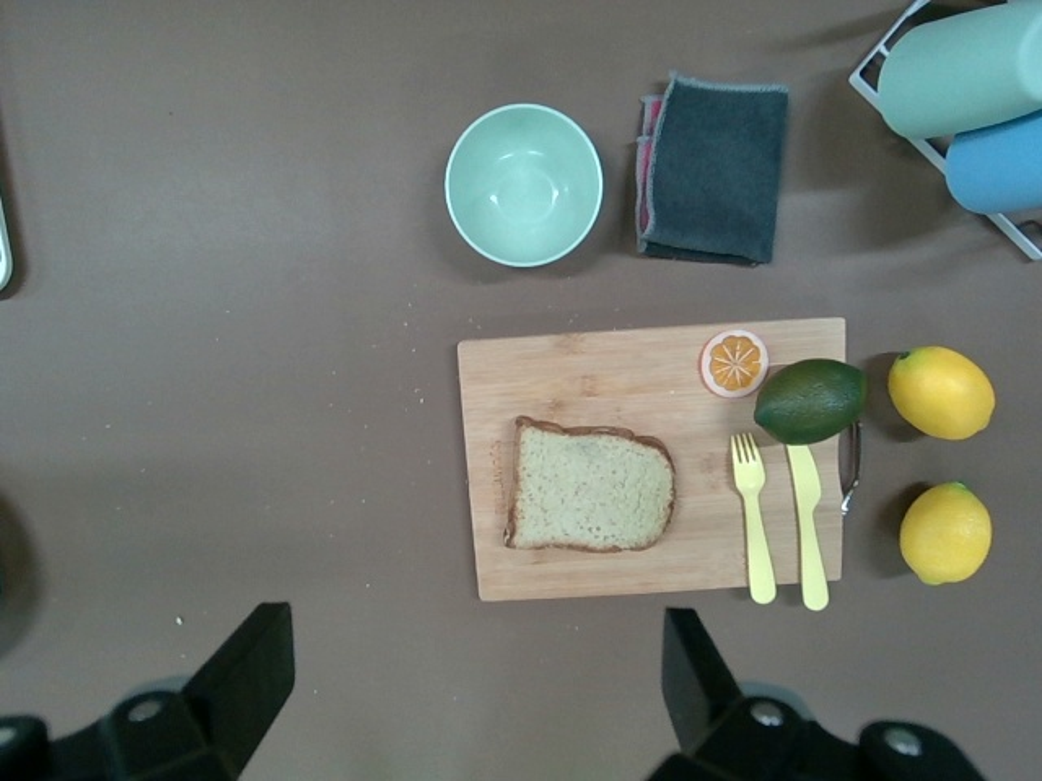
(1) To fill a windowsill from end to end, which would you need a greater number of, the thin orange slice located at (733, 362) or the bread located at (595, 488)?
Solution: the thin orange slice
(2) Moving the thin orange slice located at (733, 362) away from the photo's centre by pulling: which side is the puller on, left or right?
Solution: right
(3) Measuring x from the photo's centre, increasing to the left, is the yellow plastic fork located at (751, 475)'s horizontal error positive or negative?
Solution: negative
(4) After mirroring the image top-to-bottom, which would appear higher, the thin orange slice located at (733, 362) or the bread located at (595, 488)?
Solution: the bread
